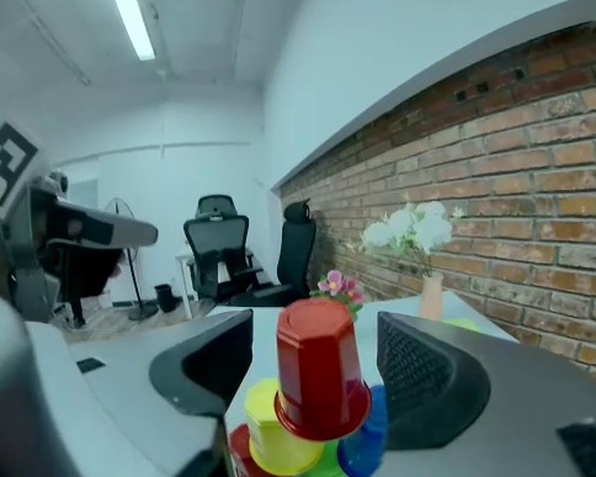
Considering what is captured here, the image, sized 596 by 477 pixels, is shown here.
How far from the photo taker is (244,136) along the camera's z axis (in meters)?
2.43

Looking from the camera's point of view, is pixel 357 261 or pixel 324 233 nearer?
pixel 357 261

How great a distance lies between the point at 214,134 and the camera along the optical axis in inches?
90.71

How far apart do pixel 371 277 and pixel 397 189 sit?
476mm

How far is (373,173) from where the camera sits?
0.81 metres

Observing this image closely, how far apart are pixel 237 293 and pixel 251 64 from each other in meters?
2.87

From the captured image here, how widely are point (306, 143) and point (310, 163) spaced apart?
305 mm

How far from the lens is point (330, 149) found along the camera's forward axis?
1141 mm

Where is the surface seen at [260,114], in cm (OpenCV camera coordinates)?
(-59.8, -186.8, 245.2)

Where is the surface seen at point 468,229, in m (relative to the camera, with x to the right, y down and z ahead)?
(0.516, -0.017, 0.436)

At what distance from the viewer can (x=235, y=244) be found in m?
1.56

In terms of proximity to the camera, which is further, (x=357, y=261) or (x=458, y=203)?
(x=357, y=261)

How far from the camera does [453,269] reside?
0.50 m

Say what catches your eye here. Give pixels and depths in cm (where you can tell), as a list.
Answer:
- yellow cup (266, 436)
- upturned red cup (319, 371): 7.3 cm
- blue cup (366, 445)

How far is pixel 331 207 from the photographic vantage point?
1235mm

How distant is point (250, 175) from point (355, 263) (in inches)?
81.23

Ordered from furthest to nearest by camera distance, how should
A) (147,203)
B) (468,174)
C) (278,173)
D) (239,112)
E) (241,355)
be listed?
(239,112)
(147,203)
(278,173)
(468,174)
(241,355)

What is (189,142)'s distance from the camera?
2208 millimetres
